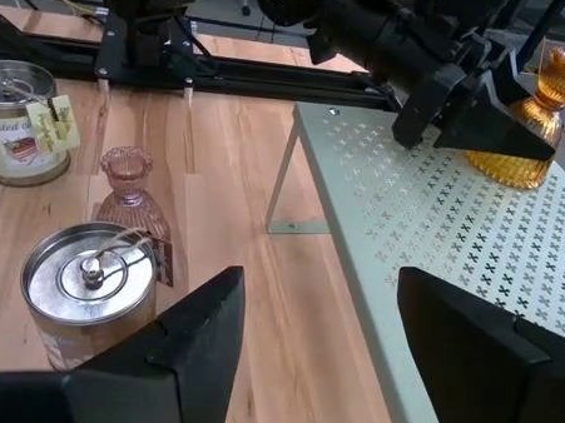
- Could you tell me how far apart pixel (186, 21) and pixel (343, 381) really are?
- 53.0 cm
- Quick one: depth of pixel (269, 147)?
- 52.4 cm
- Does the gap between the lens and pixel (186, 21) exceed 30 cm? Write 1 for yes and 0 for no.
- 1
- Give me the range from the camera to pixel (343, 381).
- 32.9 cm
